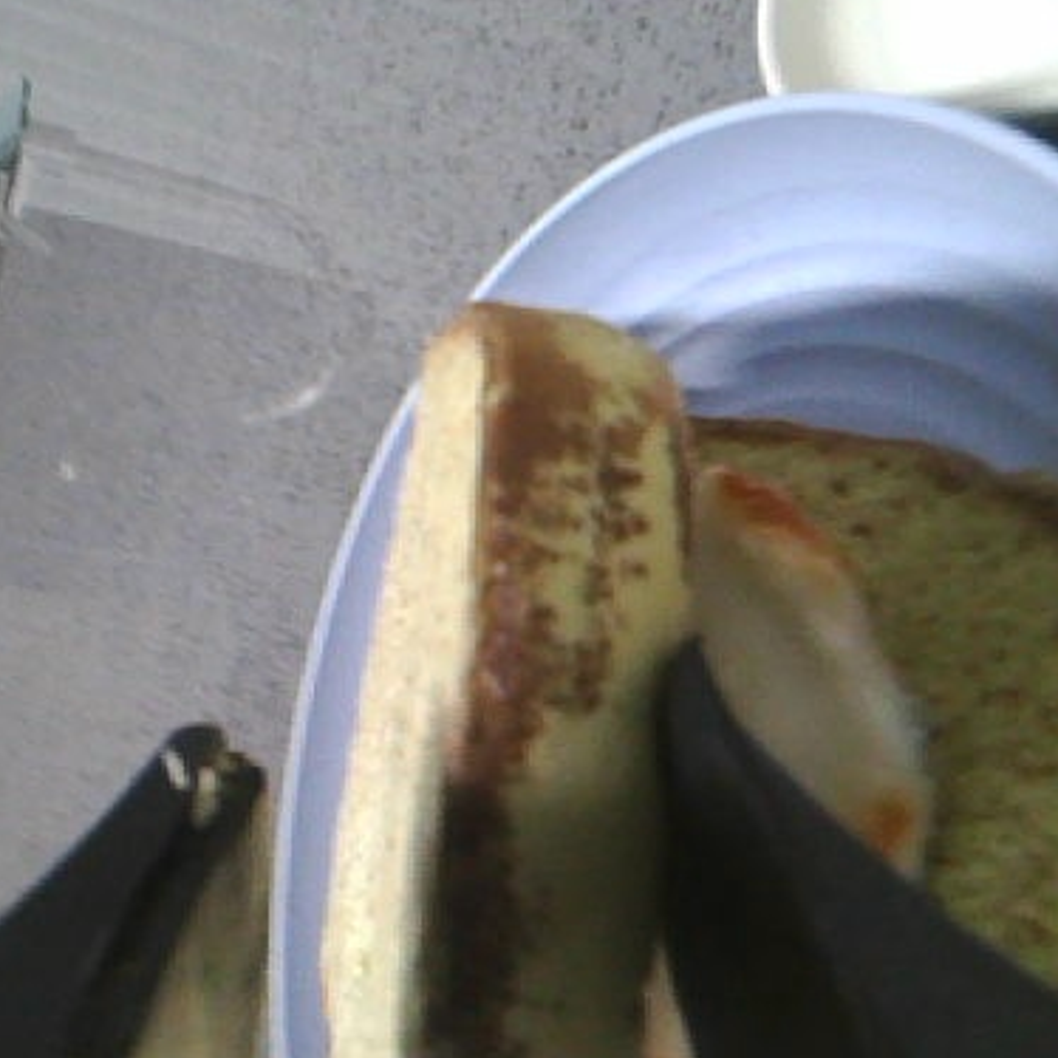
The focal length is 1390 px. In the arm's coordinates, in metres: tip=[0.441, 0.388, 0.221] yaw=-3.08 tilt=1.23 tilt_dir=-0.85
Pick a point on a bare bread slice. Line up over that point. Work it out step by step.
Bare bread slice: pixel (490, 932)
Going straight down, the gripper lands at: (457, 822)
Gap right in the image ≈ 0.009 m
Gap up in the image ≈ -0.010 m
Image right, in the arm's axes = (cos(yaw), sin(yaw)) = (cos(-3.08), sin(-3.08)) = (-0.998, -0.062)
Image up, in the arm's axes = (-sin(yaw), cos(yaw)) = (0.062, -0.998)
Move = gap right * image right + gap up * image up = 0.009 * (-0.998, -0.062) + (-0.010) * (0.062, -0.998) = (-0.010, 0.009) m
New position = tip + move = (0.441, 0.388) + (-0.010, 0.009) = (0.431, 0.397) m
Length of the move = sqrt((-0.010)^2 + 0.009^2) = 0.013 m
Lined up to begin with (within 0.02 m)? 0.013 < 0.02, so yes
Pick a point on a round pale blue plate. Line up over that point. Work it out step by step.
Round pale blue plate: pixel (861, 261)
Going straight down, the gripper lands at: (457, 822)
Gap right in the image ≈ -0.013 m (as if seen from straight overhead; perspective puts the point's pixel right of the landing spot)
Gap up in the image ≈ 0.091 m
Image right, in the arm's axes = (cos(yaw), sin(yaw)) = (cos(-3.08), sin(-3.08)) = (-0.998, -0.062)
Image up, in the arm's axes = (-sin(yaw), cos(yaw)) = (0.062, -0.998)
Move = gap right * image right + gap up * image up = -0.013 * (-0.998, -0.062) + 0.091 * (0.062, -0.998) = (0.019, -0.090) m
New position = tip + move = (0.441, 0.388) + (0.019, -0.090) = (0.460, 0.298) m
Length of the move = sqrt(0.019^2 + (-0.090)^2) = 0.092 m
Lined up to begin with (within 0.02 m)? 0.092 >= 0.02, so no
